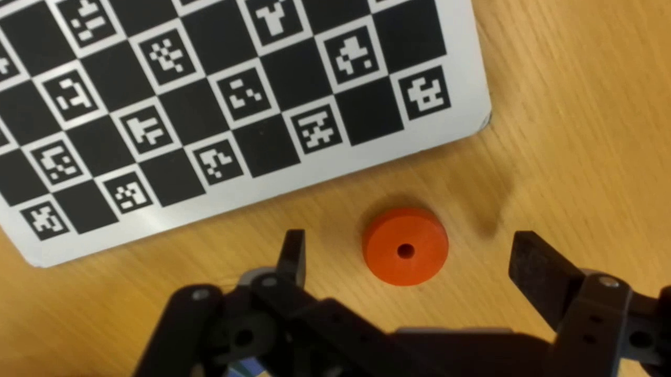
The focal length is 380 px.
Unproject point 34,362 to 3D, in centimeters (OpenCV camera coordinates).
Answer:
(-15.3, 8.7, 19.5)

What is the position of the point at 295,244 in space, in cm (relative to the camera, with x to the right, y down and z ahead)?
(-1.5, 2.0, 14.0)

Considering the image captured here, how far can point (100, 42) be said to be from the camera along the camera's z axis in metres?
0.131

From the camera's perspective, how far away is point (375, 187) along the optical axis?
0.543 ft

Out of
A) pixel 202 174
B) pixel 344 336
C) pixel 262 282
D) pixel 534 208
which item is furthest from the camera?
pixel 534 208

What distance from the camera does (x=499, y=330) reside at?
98 millimetres

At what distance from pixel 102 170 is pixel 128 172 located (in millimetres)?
10

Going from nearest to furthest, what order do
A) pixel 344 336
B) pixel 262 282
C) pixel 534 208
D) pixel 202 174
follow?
pixel 344 336 → pixel 262 282 → pixel 202 174 → pixel 534 208

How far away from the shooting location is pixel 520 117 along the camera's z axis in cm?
15.6

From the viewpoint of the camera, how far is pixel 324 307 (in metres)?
0.095

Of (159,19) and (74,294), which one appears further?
(74,294)

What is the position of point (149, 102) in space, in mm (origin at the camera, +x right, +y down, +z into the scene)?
(-68, -32, 139)

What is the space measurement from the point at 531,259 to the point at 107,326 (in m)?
0.195

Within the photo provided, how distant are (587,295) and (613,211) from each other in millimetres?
88

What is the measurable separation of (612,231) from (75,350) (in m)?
0.264

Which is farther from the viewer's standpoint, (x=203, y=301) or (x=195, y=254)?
(x=195, y=254)

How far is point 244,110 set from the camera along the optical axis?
0.138 metres

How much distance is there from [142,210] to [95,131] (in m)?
0.034

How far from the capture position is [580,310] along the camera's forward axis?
9.4 cm

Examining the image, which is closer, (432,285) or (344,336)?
(344,336)

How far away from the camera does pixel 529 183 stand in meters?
0.167

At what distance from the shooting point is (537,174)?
0.165m

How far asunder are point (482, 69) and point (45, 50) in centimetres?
15.0
